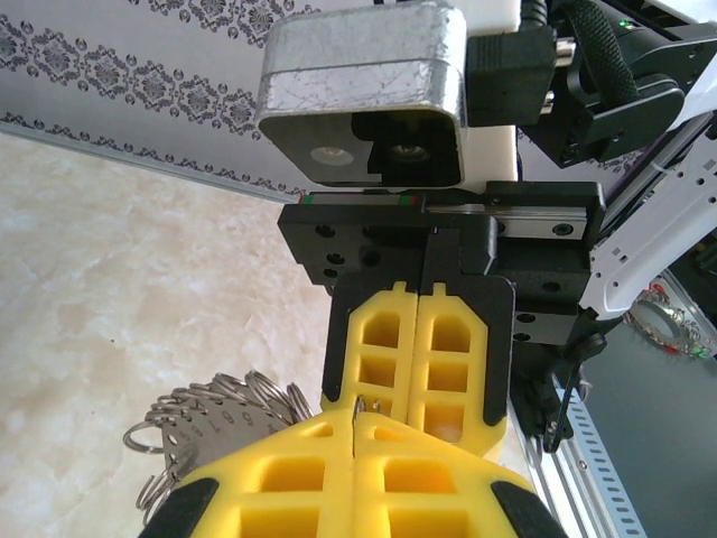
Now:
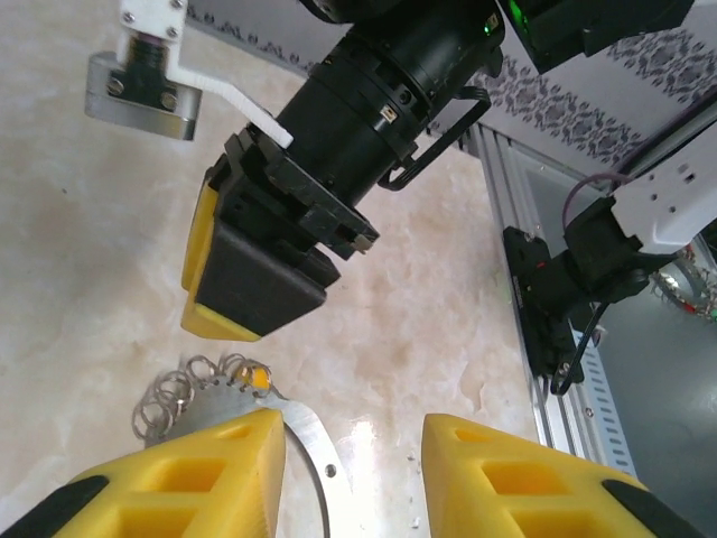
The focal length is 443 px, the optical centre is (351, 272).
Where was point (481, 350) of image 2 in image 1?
hidden
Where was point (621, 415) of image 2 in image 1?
[615, 463]
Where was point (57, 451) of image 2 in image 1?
out of view
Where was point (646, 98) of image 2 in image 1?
[586, 174]
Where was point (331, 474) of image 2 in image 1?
out of view
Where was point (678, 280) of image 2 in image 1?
[655, 324]
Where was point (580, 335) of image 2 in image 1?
[563, 392]
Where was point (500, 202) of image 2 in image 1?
hidden
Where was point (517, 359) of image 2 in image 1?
[508, 425]
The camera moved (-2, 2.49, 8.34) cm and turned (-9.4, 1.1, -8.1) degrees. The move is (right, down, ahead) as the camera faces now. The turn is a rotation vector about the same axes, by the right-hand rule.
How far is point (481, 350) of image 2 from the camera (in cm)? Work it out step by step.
Match in image 1: hidden, so can't triangulate
Estimated depth ≈ 44.1 cm
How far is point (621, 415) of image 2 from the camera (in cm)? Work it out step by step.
Match in image 1: (615, 463)
Lens distortion: small
Without the rotation = (615, 463) rotated by (9.4, -1.1, 8.1) degrees = (566, 412)
Disparity in x = 566 − 621 = -55 px
Pixels from centre = 566 − 351 = 215 px
Depth = (focal length × move right − pixels from centre × move ahead) ÷ disparity = (443 × (-2) − 215 × 8.34) ÷ (-55) = (-886 − 1793.1) ÷ (-55) = -2679.1 ÷ (-55) = 48.7 cm
